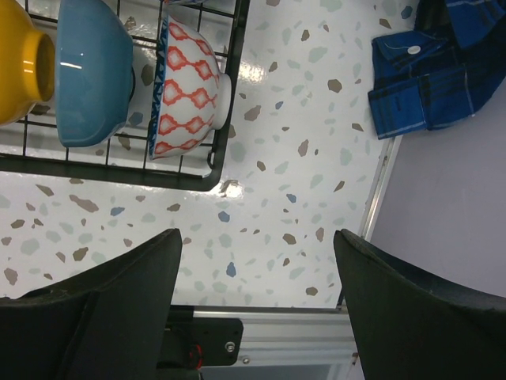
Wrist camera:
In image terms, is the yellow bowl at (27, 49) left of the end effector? Yep.
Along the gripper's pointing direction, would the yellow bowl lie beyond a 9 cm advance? Yep.
